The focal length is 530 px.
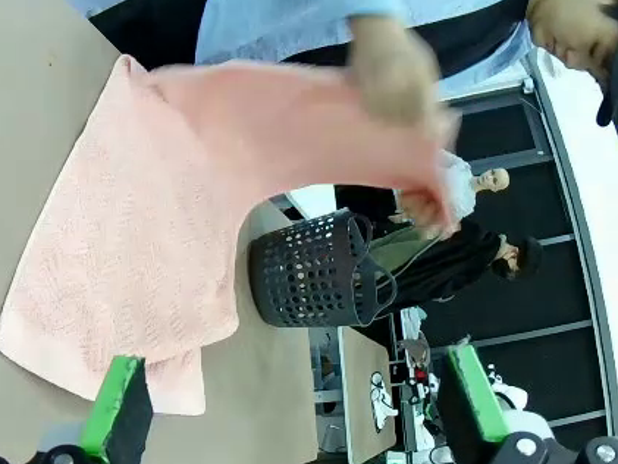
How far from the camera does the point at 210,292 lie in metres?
0.797

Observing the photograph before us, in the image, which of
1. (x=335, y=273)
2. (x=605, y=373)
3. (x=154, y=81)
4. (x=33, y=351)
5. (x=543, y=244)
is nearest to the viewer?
(x=33, y=351)

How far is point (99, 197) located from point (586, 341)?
4894mm

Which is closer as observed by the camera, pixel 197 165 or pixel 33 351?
pixel 33 351

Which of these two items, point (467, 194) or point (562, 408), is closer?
point (467, 194)

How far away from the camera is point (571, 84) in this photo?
4983 millimetres

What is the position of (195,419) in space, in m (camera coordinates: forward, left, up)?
(0.724, 0.161, -0.270)

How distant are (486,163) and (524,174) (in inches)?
16.83

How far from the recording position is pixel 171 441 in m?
0.648

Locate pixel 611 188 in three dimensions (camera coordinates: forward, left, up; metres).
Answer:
(4.549, -2.911, 0.396)

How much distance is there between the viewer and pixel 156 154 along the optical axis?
2.418 feet

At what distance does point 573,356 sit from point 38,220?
4.940 metres

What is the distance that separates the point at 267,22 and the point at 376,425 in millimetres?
2181

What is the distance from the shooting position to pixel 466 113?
568.2cm

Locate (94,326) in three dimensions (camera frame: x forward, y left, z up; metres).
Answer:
(0.548, 0.235, -0.105)

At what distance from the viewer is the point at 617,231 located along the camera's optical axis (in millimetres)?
4426

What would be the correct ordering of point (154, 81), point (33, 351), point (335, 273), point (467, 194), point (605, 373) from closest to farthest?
point (33, 351) → point (154, 81) → point (335, 273) → point (467, 194) → point (605, 373)

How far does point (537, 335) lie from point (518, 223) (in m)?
1.141

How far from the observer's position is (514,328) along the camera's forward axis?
4.734m

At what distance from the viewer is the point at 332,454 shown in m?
2.041

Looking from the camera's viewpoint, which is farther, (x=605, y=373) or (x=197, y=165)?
(x=605, y=373)

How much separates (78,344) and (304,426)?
29.73 inches

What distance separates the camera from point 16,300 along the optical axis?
0.441 m
